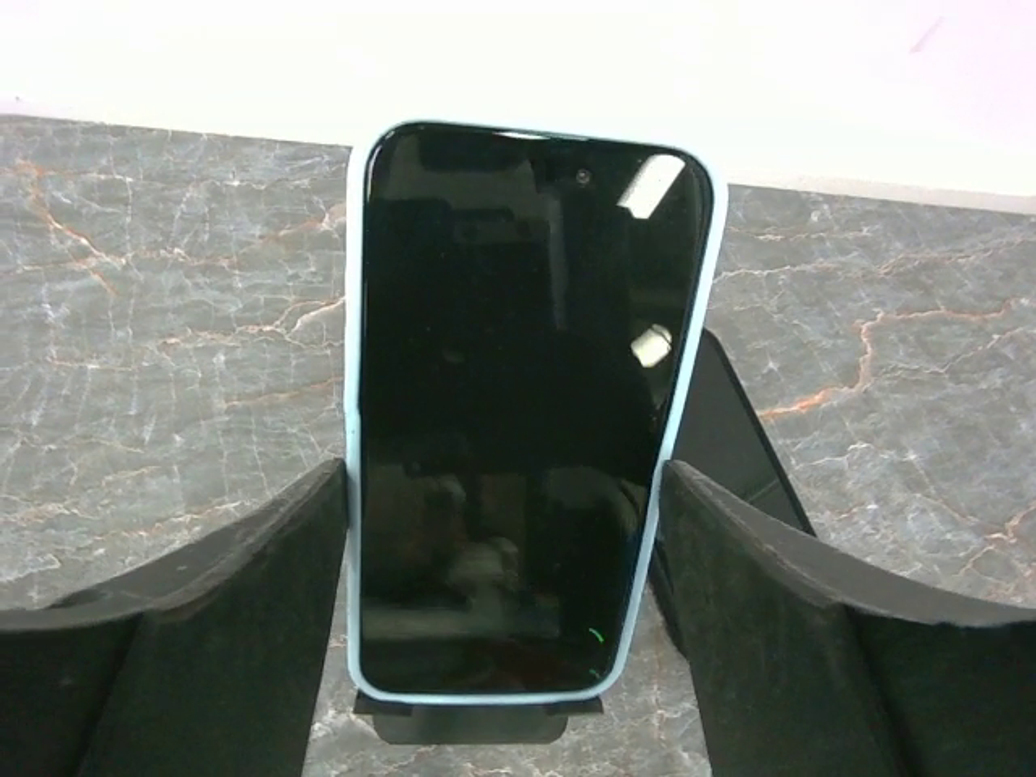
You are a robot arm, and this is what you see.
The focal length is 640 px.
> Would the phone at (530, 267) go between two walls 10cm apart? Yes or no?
yes
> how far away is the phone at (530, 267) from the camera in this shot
12cm
